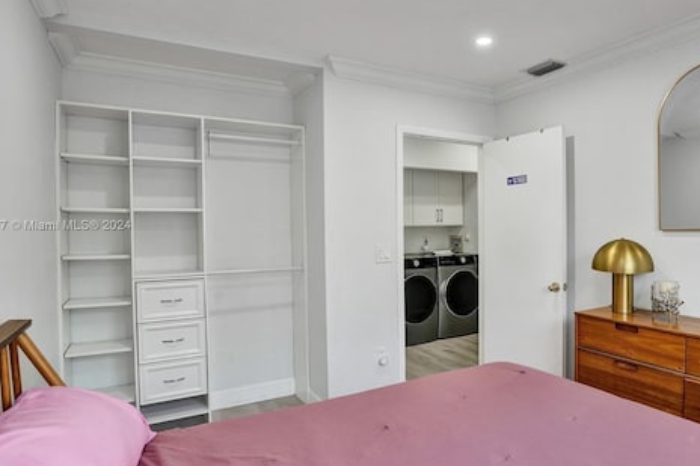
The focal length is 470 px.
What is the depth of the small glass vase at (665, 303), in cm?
261.1
